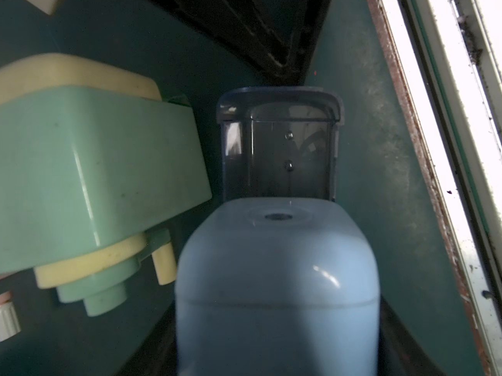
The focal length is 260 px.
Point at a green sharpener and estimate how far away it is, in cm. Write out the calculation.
Location: (77, 168)
Edges: (56, 53), (120, 304)
Size in the image = sqrt((120 - 56)^2 + (304 - 53)^2) = 259 px
Physical size ≈ 7.6 cm
Depth = focal length * physical size / size in the image = 260 * 7.6 / 259 = 7.6 cm
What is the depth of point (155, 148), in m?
0.106
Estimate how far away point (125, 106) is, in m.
0.096
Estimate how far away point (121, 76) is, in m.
0.098
